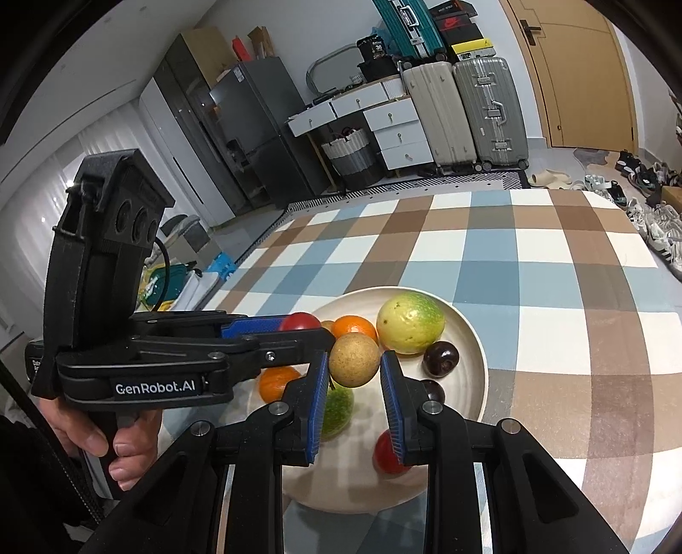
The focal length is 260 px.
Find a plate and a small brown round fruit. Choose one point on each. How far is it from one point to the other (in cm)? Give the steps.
Plate: at (342, 481), depth ~ 15.1 cm
Small brown round fruit: at (354, 356), depth ~ 11.8 cm
Offset in the image plane ~ 10.4 cm
Depth offset = 15.1 - 11.8 = 3.3 cm
Distance = sqrt(offset in the image plane**2 + depth offset**2) = sqrt(10.4**2 + 3.3**2) = 10.9 cm
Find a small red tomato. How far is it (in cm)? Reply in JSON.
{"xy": [384, 458], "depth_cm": 13.6}
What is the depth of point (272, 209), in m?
2.568
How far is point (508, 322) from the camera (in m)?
0.196
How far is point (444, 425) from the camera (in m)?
0.067
